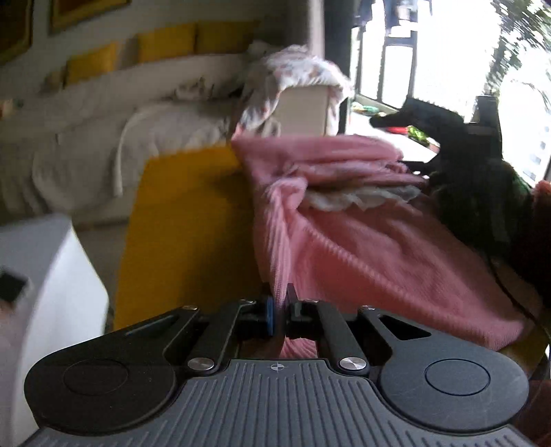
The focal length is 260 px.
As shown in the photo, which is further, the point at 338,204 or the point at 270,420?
the point at 338,204

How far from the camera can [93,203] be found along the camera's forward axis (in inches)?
35.70

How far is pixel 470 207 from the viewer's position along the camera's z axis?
213mm

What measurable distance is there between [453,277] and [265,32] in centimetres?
156.6

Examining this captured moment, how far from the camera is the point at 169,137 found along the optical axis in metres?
0.875

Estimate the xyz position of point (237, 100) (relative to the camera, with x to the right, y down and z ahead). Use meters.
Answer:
(-0.192, -0.630, 1.154)

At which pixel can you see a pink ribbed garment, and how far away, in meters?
[362, 248], 0.217 meters

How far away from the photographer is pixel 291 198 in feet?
0.728

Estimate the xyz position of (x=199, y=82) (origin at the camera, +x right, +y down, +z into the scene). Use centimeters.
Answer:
(-40.3, -76.5, 115.9)

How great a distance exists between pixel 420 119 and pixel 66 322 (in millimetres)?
670

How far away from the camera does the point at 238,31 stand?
122.5cm

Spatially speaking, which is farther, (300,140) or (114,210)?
(114,210)

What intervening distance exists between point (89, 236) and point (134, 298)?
43.87 inches

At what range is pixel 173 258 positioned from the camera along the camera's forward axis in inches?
8.79

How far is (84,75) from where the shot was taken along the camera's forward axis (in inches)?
43.48

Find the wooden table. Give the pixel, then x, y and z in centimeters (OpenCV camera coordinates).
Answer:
[179,220], at (-10.6, -0.8, 26.9)

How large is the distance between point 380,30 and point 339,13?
2323 mm

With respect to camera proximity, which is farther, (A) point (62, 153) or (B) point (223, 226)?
(A) point (62, 153)

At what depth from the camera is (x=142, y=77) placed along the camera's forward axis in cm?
119.0
